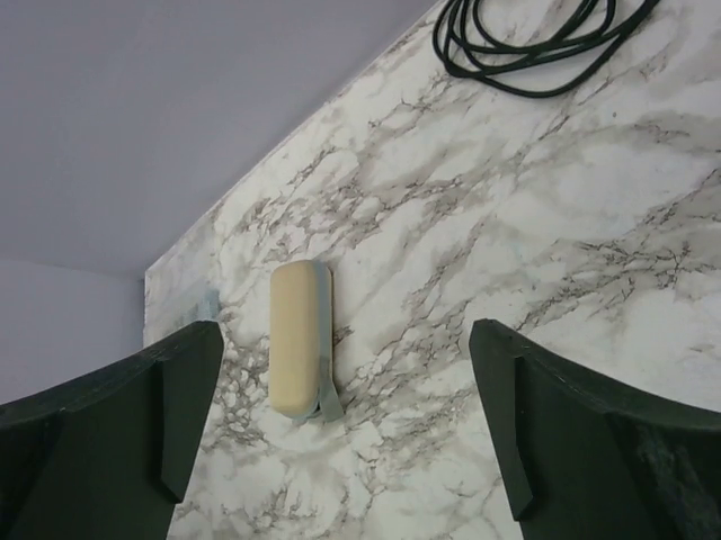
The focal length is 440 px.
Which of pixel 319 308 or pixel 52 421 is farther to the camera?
pixel 319 308

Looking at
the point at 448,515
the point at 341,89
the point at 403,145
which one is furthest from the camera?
the point at 341,89

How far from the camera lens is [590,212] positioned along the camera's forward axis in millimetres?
363

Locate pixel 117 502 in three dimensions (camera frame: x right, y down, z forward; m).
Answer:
(-0.049, 0.046, 0.087)

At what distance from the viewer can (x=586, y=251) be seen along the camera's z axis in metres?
0.361

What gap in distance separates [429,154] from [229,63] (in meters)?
0.289

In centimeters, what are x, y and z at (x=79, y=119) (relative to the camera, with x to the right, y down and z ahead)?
(-38.4, -20.6, 59.1)

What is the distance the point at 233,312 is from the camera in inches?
27.13

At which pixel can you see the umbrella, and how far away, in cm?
(299, 335), 49.8 cm

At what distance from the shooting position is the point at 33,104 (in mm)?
556

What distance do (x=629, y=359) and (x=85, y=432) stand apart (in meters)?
0.353

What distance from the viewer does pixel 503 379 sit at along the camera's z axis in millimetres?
115

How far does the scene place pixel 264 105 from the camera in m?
0.631

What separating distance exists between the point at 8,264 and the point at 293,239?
0.602 m

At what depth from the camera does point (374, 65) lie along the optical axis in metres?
0.578

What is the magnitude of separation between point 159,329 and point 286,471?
0.452 m

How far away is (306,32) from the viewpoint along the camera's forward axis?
21.31 inches

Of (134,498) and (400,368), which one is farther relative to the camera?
(400,368)
